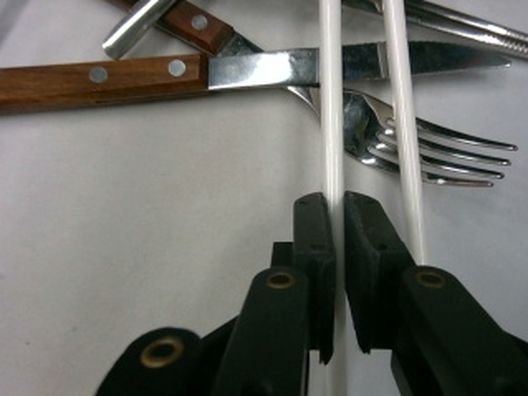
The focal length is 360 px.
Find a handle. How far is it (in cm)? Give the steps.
Location: (15, 90)
Edges: (79, 64), (82, 106)
Size in pixels = sqrt((82 - 79)^2 + (106 - 64)^2) = 42 px
Physical size ≈ 1.5 cm
Distance = focal length * physical size / size in pixels = 360 * 1.5 / 42 = 12.9 cm
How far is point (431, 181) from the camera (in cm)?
11.9
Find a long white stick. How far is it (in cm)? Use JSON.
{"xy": [396, 37], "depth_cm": 10.4}
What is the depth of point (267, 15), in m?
0.142
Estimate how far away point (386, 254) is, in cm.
7.2
